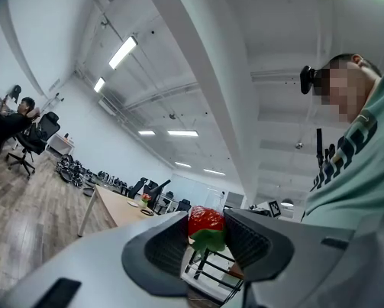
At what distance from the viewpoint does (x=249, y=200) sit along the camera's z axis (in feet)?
16.443

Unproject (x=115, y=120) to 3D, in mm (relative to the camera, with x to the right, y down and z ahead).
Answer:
(-3897, -1679, 5233)

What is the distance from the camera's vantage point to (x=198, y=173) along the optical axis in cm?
689.8

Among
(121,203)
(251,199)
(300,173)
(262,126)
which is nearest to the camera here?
(121,203)

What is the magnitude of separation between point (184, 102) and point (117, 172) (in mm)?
4950

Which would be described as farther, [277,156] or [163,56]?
[277,156]

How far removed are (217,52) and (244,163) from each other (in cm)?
203.7

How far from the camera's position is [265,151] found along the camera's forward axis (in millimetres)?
3577

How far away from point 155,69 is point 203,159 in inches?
214.04

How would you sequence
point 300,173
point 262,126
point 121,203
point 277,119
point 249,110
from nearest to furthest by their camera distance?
point 121,203 < point 249,110 < point 277,119 < point 262,126 < point 300,173

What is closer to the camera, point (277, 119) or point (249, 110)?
point (249, 110)

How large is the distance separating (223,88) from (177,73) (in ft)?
6.552

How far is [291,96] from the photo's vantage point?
1716 millimetres

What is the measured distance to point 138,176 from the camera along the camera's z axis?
21.435ft

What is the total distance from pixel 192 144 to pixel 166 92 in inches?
129.33

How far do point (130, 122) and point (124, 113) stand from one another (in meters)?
0.585

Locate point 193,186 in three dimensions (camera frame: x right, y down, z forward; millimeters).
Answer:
(73, 1914, 6548)

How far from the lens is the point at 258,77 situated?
5.398 ft

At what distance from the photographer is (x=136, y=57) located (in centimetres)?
231.9

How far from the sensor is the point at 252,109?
2.097 m

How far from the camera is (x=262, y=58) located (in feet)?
4.442

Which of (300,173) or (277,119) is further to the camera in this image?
(300,173)

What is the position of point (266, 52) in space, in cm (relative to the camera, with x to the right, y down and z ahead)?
(115.6, -163.4, 124.6)
